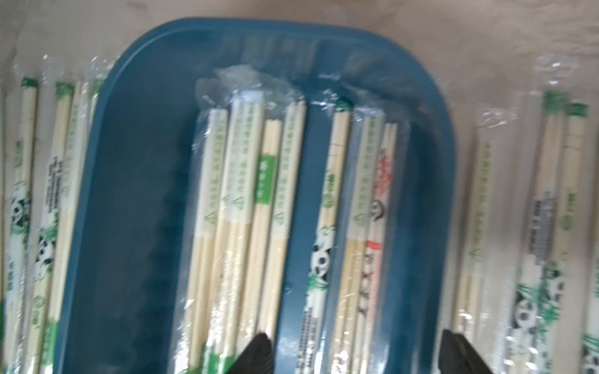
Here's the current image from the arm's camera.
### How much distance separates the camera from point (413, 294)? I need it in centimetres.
17.4

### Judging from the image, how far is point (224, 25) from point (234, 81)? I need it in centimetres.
5.4

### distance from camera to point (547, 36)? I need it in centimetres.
15.7

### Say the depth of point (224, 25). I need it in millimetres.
148

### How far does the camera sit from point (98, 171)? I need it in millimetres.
178

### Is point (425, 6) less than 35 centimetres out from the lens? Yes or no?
Yes.

